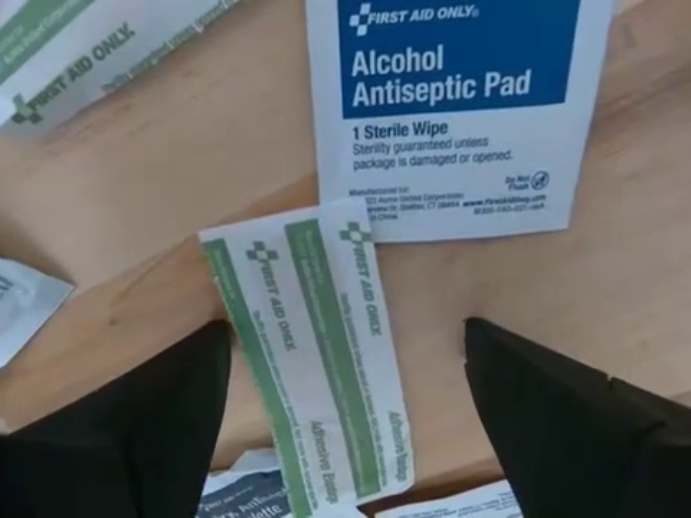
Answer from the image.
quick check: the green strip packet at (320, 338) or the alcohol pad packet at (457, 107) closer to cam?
Between the green strip packet at (320, 338) and the alcohol pad packet at (457, 107), the one closer to the camera is the alcohol pad packet.
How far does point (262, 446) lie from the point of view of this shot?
Point (262, 446) is at a depth of 12 cm.
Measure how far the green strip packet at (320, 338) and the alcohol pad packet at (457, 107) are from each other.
As the crow flies, the green strip packet at (320, 338) to the alcohol pad packet at (457, 107) is 6 cm.
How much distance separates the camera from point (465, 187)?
In camera coordinates, point (465, 187) has a depth of 9 cm.
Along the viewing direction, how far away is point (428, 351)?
Along the camera's viewing axis, point (428, 351) is 11 cm out.
